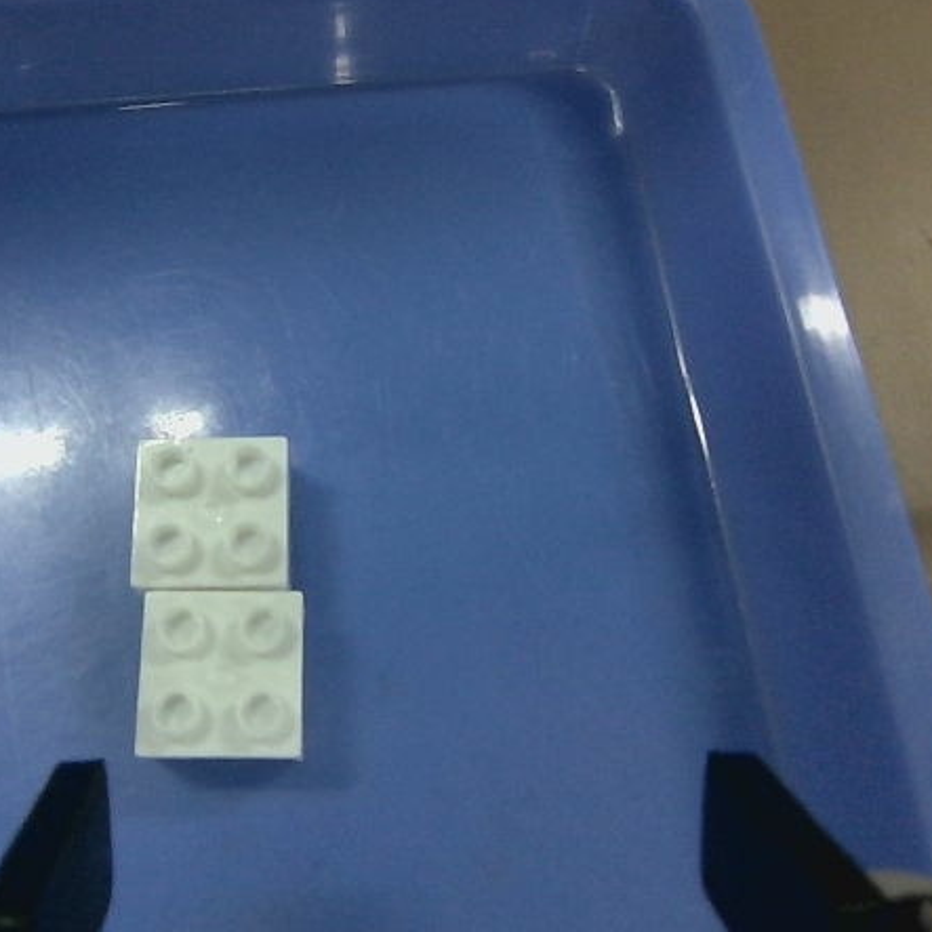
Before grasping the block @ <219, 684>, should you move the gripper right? No.
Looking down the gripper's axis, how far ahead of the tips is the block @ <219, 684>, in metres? About 0.030 metres, forward only.
